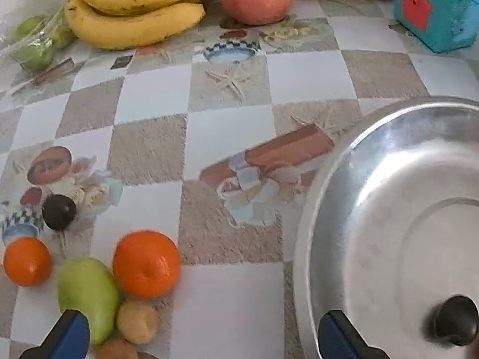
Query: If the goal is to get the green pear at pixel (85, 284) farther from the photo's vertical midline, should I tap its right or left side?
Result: right
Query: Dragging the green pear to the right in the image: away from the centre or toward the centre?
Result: toward the centre
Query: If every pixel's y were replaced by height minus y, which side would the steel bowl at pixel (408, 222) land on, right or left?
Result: right
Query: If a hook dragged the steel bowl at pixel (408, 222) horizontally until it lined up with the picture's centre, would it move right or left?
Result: left
